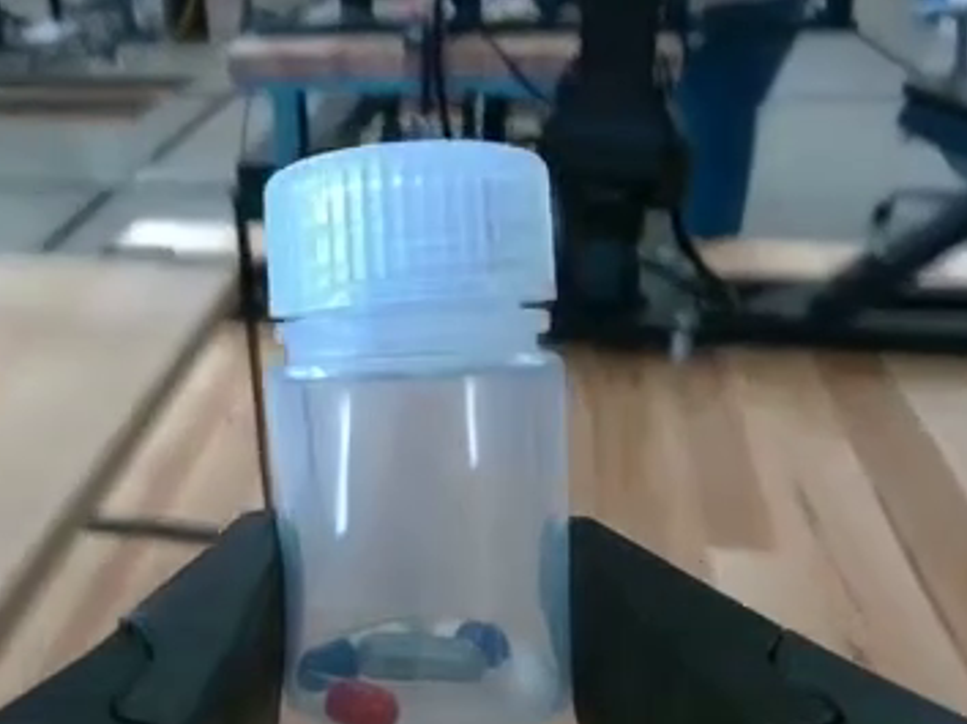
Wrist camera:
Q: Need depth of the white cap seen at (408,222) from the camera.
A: 0.091 meters
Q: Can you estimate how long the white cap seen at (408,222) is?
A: 0.031 meters
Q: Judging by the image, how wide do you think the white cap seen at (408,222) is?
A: 0.016 meters
